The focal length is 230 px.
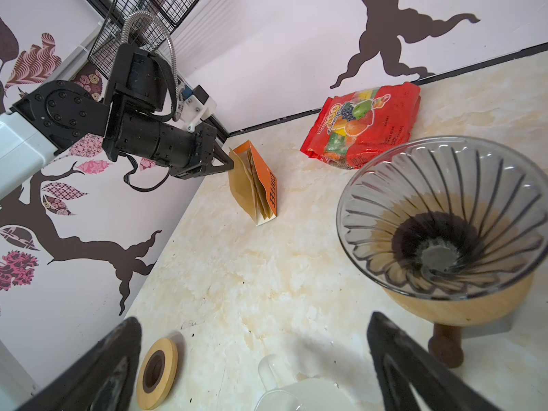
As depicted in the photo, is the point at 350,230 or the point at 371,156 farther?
the point at 371,156

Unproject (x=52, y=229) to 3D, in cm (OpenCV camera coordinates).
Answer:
(-56.5, 5.7, 53.9)

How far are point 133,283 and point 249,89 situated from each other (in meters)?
0.658

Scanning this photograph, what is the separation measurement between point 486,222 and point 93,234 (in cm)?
78.2

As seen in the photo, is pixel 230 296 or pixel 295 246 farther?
pixel 230 296

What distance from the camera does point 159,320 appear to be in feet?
1.706

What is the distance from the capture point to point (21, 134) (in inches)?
8.49

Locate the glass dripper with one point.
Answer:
(503, 199)

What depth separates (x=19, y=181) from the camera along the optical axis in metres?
0.227

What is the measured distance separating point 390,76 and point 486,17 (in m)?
0.143

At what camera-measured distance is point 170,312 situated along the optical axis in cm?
51.1

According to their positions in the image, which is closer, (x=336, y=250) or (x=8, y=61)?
(x=336, y=250)

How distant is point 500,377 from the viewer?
8.64 inches

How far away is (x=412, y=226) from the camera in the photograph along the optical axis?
0.213 m

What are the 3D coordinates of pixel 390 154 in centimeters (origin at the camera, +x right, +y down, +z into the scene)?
(9.2, -3.9, 19.3)

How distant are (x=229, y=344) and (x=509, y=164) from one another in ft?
1.295

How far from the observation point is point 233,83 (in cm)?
66.6

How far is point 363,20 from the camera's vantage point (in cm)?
43.0
